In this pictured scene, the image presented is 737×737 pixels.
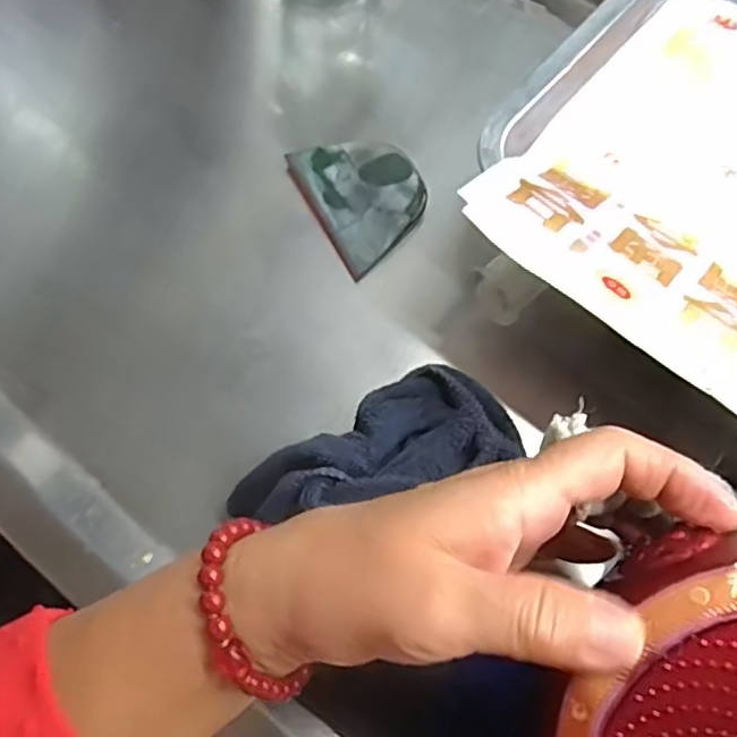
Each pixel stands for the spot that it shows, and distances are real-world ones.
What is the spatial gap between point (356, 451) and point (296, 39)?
321mm

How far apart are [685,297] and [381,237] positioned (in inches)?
6.17

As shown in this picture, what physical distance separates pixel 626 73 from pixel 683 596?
10.52 inches

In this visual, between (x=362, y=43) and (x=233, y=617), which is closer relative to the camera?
(x=233, y=617)

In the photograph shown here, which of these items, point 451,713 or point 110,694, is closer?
point 110,694

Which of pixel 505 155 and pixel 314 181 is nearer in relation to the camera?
pixel 505 155

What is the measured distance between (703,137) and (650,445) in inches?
8.11

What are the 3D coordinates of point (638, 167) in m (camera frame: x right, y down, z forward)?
(0.128, -0.095, 0.344)

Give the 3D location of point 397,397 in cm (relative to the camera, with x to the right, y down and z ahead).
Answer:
(1.3, 1.3, 31.7)

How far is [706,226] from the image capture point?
33.3 centimetres

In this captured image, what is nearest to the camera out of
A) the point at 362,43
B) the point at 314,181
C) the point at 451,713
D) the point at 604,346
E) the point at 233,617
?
the point at 233,617

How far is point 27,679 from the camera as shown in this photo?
0.758 feet

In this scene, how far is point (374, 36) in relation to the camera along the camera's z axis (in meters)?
0.477

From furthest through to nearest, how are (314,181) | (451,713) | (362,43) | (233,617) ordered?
(362,43) > (314,181) > (451,713) > (233,617)

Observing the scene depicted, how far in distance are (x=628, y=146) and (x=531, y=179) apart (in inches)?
2.55

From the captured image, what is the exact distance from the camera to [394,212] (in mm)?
386

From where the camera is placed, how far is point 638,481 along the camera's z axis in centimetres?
21.8

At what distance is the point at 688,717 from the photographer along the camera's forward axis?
19.2 centimetres

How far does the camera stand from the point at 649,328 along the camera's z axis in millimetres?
279

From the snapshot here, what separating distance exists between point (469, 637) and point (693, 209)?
242mm

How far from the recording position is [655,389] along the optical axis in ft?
1.162

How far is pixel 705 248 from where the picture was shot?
12.78 inches

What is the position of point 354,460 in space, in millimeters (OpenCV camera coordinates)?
(-6, 37, 285)
